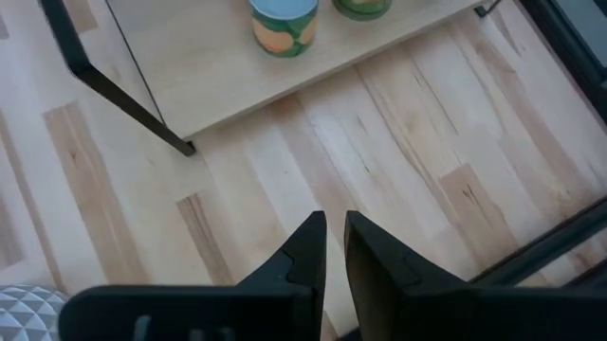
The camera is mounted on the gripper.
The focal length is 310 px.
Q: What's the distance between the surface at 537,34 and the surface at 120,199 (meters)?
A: About 0.526 meters
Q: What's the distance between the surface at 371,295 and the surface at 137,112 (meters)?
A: About 0.201 meters
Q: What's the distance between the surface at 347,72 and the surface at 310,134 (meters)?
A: About 0.087 meters
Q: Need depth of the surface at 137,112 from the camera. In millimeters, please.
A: About 210 millimeters
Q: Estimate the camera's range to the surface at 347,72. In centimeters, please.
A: About 35.9 centimeters
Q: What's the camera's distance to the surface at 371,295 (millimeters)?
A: About 76 millimeters
